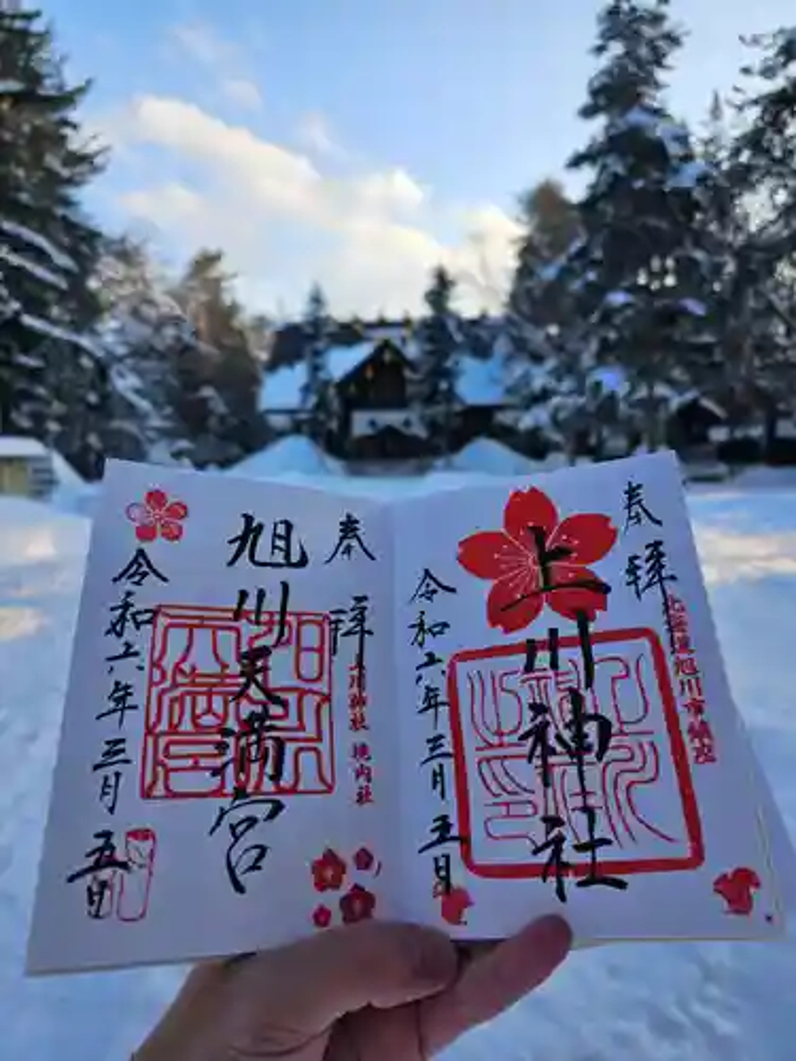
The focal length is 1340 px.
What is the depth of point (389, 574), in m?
0.450
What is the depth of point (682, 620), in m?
0.428
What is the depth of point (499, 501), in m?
0.450
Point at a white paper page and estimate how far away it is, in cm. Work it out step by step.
Location: (198, 714)
Opposite edges: (172, 960), (266, 484)
Size in pixels = sqrt((266 - 172)**2 + (960 - 484)**2) = 485 px
Real size ~ 15.2 cm
Depth = focal length * real size / size in pixels = 1340 * 15.2 / 485 = 42.0 cm
